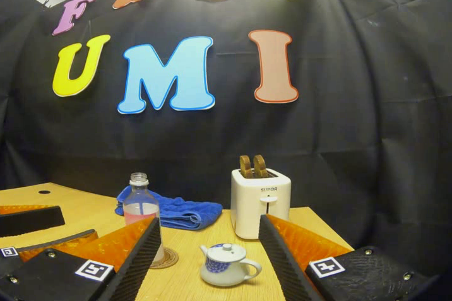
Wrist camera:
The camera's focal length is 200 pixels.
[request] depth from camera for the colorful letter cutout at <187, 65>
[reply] About 653 mm
